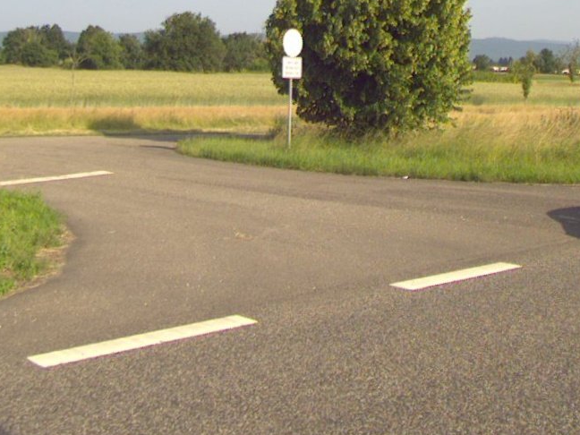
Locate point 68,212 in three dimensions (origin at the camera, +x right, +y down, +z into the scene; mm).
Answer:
(-2925, -66, 11692)

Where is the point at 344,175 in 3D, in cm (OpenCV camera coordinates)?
(99, -75, 1630)

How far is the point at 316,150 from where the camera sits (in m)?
19.1

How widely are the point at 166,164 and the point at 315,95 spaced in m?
6.14

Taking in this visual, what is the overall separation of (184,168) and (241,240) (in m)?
7.70

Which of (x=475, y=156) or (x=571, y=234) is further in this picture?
(x=475, y=156)

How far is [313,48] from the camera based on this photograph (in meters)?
24.3

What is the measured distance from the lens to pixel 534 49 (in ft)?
229

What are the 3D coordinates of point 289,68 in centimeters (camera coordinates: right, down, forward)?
(-1, -319, 1955)

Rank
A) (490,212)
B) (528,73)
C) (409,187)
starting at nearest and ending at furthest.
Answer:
(490,212) → (409,187) → (528,73)

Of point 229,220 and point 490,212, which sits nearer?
point 229,220

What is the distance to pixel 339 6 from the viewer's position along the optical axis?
2158 cm

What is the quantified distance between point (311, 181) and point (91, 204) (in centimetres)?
416

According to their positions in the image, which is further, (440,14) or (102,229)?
(440,14)

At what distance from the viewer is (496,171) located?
52.5 ft

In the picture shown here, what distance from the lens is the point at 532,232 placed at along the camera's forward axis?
10.1m

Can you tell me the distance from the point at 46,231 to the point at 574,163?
1096 cm

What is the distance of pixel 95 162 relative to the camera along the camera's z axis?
59.7ft

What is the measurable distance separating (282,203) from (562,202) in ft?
13.0

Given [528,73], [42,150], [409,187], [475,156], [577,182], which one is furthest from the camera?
[528,73]

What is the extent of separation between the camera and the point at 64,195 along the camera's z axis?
13.2 m

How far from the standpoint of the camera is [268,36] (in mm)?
22778

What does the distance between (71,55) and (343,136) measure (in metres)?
16.4
